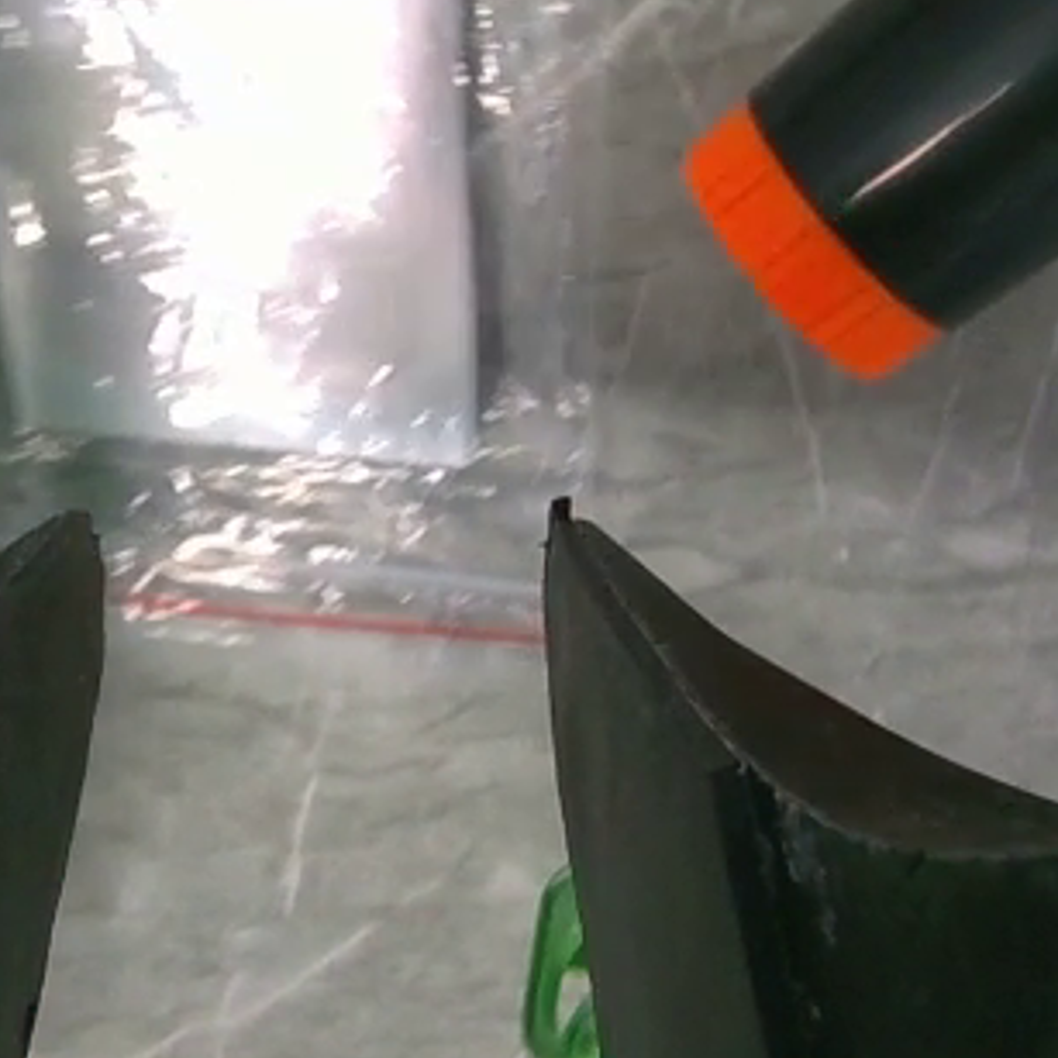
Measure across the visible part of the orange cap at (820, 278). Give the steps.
Actual span ~ 3.0 cm
Endpoints: (704, 138), (893, 366)
Apparent span = sqrt((893 - 704)**2 + (366 - 138)**2) = 296 px
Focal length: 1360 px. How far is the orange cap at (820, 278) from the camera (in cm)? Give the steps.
Distance = focal length * actual span / apparent span = 1360 * 3.0 / 296 = 13.8 cm
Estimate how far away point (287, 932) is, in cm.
23.2
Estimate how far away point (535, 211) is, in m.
0.170
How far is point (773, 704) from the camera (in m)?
0.091
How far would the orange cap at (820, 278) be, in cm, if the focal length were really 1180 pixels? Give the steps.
Distance = focal length * actual span / apparent span = 1180 * 3.0 / 296 = 12.0 cm
